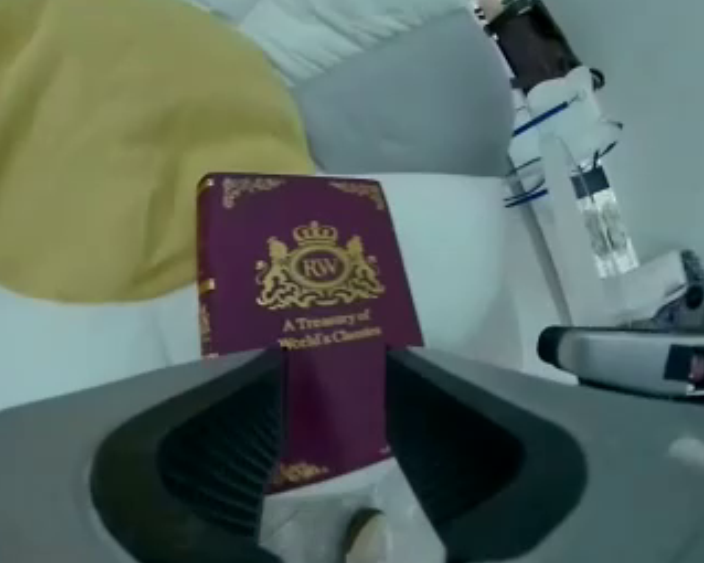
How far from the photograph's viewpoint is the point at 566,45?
0.731 metres

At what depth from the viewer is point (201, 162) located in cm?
27.0

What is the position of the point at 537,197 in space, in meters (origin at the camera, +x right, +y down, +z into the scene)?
(0.497, -0.203, 0.801)

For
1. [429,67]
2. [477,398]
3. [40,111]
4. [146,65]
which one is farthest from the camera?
[429,67]

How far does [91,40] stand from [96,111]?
0.255 feet

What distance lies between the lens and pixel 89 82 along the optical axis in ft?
0.633

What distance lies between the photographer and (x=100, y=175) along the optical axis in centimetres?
20.7

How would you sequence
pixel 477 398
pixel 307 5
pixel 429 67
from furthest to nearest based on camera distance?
pixel 429 67 → pixel 307 5 → pixel 477 398

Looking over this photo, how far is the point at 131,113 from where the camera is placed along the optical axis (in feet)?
0.713

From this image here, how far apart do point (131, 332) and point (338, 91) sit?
0.365 meters

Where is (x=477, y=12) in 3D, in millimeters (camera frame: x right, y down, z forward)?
(386, -769, 731)

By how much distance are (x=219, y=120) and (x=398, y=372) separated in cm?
29.3

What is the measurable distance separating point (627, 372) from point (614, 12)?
1.164 m

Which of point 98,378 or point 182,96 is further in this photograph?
point 182,96

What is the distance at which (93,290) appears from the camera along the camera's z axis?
21.0 cm

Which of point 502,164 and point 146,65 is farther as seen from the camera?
point 502,164

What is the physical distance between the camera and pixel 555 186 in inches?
13.61

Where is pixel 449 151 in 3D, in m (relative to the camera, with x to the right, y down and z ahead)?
(0.131, -0.168, 0.406)

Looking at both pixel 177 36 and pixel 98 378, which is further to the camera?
pixel 177 36

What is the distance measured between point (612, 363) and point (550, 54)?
100.8 centimetres

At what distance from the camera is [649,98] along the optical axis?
26.87 inches

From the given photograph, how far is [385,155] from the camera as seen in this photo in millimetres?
399

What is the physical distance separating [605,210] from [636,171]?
0.168 meters
